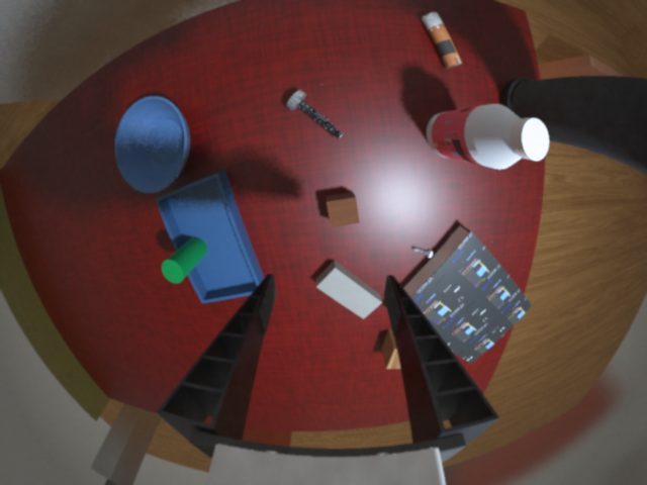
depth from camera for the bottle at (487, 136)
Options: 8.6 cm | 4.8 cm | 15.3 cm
15.3 cm
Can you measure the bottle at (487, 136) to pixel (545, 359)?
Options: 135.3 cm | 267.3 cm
267.3 cm
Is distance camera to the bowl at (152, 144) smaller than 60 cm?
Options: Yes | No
Yes
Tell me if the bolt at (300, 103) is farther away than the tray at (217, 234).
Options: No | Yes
No
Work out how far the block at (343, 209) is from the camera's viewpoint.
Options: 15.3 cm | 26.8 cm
26.8 cm
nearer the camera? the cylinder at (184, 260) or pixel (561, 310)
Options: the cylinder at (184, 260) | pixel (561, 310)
the cylinder at (184, 260)
